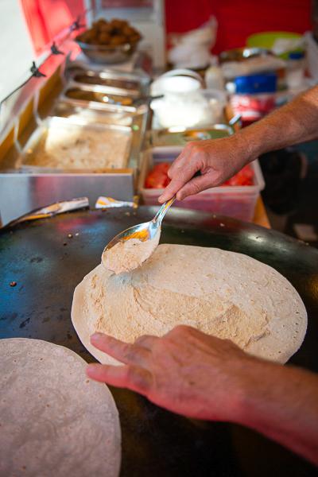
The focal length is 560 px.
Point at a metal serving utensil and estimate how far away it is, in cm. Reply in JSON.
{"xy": [143, 227], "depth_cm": 82.6}
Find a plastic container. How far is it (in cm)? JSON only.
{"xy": [205, 198], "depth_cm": 99.8}
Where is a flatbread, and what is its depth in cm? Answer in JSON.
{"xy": [194, 301], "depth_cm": 76.4}
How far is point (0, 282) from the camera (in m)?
0.780
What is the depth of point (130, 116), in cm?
118.3
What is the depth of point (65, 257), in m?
0.823
